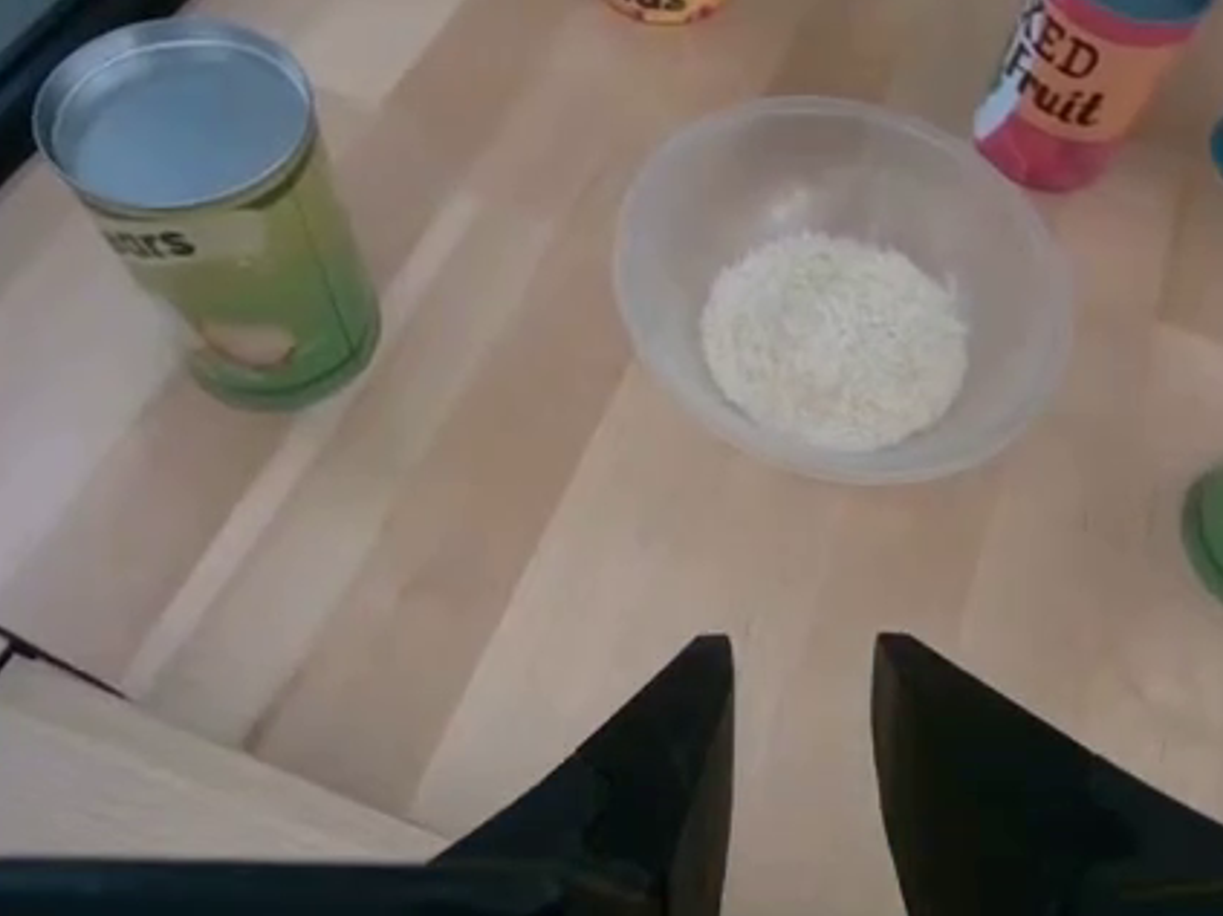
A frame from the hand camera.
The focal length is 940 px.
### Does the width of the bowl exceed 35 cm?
no

